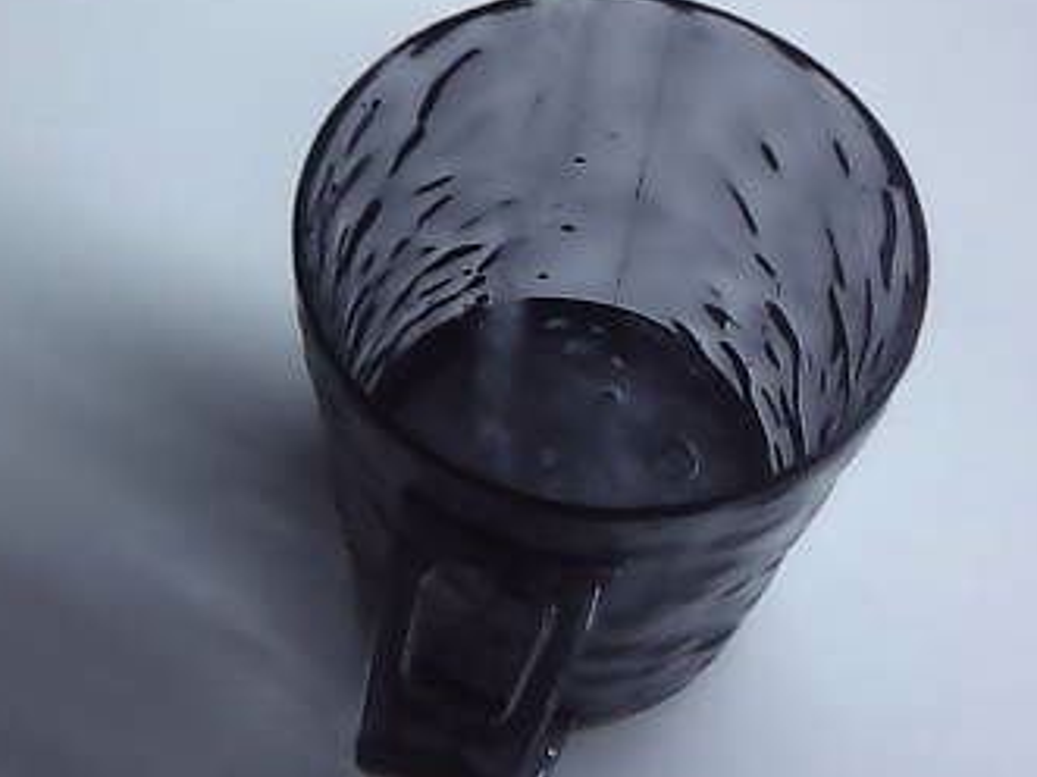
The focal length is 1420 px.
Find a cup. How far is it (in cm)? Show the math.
Position in the image: (606, 242)
Endpoints: (577, 9), (667, 692)
Size in pixels = √((667 - 577)² + (692 - 9)²) = 689 px
Physical size ≈ 10.6 cm
Distance from the camera = focal length × physical size / size in pixels = 1420 × 10.6 / 689 = 21.8 cm
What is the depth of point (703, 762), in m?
0.23
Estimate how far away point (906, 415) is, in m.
0.27
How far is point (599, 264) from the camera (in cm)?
24.4
